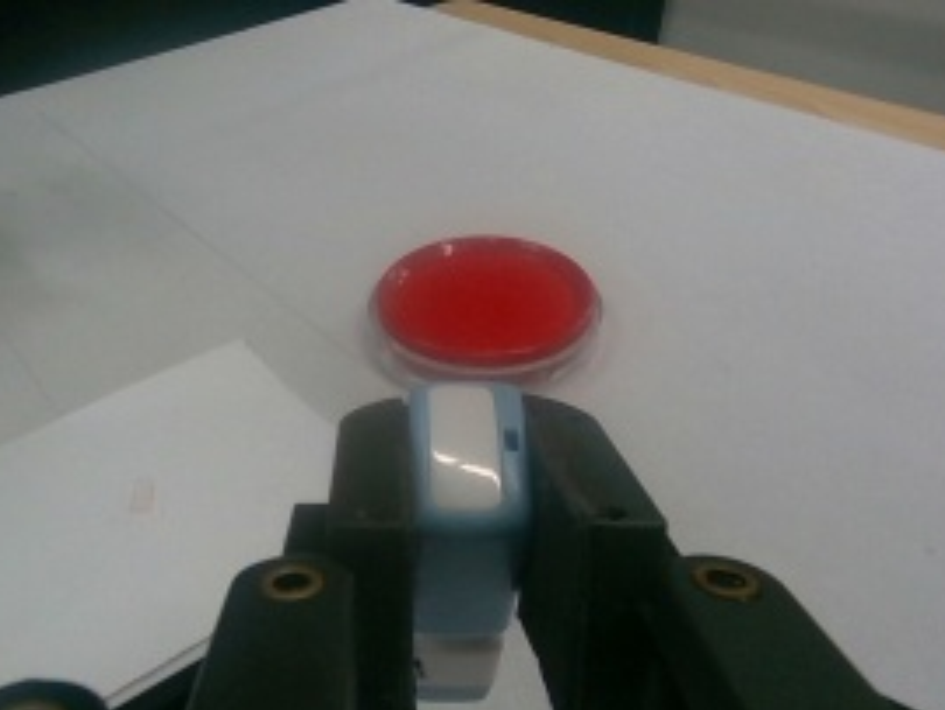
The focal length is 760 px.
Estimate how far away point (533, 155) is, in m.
0.378
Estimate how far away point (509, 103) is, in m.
0.430
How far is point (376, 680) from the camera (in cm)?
7.5
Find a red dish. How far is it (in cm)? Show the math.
Position in the image: (488, 306)
Endpoints: (372, 304), (600, 313)
Size in the image = sqrt((600 - 372)^2 + (313 - 304)^2) = 228 px
Physical size: about 7.7 cm
Depth = focal length * physical size / size in the image = 760 * 7.7 / 228 = 25.7 cm
